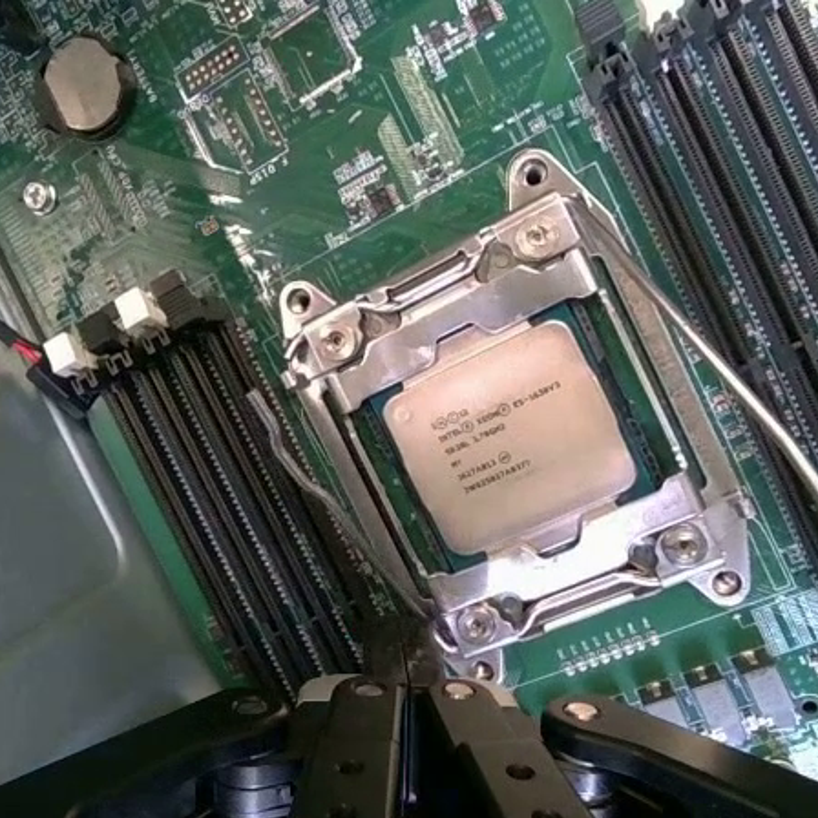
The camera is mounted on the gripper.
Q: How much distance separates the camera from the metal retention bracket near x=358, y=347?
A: 15.4cm
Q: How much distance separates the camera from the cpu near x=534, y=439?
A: 14.7cm
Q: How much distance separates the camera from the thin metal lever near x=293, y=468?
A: 16.6cm
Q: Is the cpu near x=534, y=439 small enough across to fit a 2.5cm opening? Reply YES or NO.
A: NO
